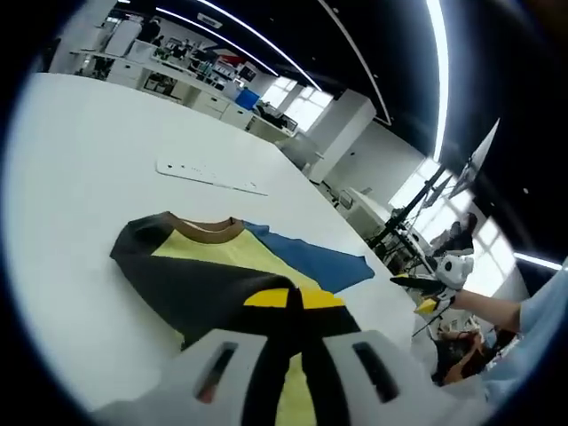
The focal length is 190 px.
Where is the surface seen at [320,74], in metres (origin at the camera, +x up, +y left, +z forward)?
(3.753, -0.800, 4.224)

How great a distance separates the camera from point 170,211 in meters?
0.231

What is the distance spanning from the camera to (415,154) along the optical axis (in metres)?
4.013

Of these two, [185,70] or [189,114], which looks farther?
[185,70]

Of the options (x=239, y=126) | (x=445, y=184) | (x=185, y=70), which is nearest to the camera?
(x=445, y=184)

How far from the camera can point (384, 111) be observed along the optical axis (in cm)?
376.8

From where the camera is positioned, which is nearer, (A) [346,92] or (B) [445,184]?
(B) [445,184]

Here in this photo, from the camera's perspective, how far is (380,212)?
2.337m

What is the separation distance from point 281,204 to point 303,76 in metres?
6.654

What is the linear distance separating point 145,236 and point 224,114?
2.188 metres

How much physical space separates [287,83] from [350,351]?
7599mm

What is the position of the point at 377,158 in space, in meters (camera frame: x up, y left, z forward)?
(1.349, -2.319, 4.591)

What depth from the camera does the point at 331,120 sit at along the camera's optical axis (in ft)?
13.564

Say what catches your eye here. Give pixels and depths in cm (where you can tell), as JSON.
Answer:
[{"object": "blue template", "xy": [311, 260], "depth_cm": 36.2}, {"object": "yellow garment", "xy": [225, 253], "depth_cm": 22.9}, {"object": "white table", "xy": [79, 178]}, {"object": "thin white strip", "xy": [212, 175], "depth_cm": 38.5}]

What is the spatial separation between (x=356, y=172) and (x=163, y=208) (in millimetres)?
5149

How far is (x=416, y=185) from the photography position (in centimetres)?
393.8

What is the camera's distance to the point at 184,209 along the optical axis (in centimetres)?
25.4

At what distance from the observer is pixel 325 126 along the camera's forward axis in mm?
4223
